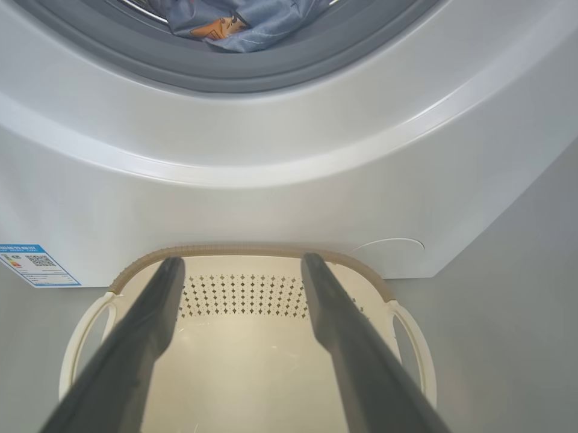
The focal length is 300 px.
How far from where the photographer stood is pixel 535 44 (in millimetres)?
201

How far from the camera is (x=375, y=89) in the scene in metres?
0.225

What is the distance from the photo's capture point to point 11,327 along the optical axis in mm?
358

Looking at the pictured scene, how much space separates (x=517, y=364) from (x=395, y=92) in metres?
0.409

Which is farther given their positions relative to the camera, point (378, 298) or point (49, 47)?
point (378, 298)

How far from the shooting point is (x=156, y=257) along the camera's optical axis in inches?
11.76

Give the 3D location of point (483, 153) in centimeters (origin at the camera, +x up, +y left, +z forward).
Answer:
(5.3, -16.0, 26.7)

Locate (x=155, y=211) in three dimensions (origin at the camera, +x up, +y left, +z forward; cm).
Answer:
(0.4, 12.9, 27.2)

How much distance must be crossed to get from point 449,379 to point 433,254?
15.6 centimetres

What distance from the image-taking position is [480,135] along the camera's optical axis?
25.0 cm

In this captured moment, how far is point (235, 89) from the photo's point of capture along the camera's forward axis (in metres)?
0.208

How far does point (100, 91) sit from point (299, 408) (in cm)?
38.8

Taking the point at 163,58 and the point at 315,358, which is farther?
the point at 315,358

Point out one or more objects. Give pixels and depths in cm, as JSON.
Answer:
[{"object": "blue label", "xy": [30, 264], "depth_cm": 31.0}]

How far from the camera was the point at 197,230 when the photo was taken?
30.5 centimetres

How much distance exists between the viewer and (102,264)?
1.087 ft

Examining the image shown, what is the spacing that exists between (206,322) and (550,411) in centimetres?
44.2

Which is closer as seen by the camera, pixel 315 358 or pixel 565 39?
pixel 565 39
